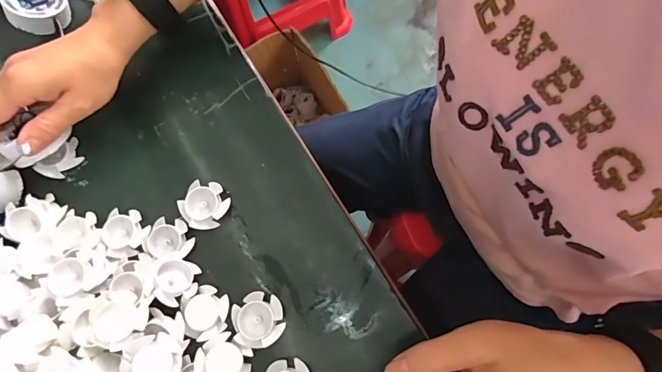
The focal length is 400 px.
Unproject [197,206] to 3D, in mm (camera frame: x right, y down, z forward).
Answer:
(-115, 18, 345)

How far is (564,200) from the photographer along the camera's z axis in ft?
0.790

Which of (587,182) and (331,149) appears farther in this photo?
(331,149)

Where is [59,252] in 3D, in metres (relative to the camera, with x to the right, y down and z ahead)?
(-0.217, 0.053, 0.322)

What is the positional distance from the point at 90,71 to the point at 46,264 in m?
0.155

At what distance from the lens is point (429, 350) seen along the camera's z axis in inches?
9.77

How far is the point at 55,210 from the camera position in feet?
1.150

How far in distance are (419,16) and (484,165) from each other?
103.8cm

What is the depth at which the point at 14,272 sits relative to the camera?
0.318 m

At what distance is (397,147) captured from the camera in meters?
0.550

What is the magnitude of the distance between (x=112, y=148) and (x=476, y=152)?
327 millimetres

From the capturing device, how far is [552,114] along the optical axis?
0.231 m

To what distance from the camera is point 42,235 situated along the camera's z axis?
32.8 cm

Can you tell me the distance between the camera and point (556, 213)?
25.0cm

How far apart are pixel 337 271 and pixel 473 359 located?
0.125 m

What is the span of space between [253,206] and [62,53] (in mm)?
188

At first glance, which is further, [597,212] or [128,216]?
[128,216]

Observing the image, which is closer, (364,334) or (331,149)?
(364,334)

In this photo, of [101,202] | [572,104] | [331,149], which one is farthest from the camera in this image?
[331,149]

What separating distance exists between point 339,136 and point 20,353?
0.409 metres

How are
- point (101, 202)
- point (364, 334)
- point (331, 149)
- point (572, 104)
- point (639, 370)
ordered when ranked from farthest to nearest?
point (331, 149) > point (101, 202) > point (364, 334) > point (639, 370) > point (572, 104)

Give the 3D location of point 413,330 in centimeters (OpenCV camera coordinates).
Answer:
(6.4, 11.3, 31.5)

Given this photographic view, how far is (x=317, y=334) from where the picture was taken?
0.318m
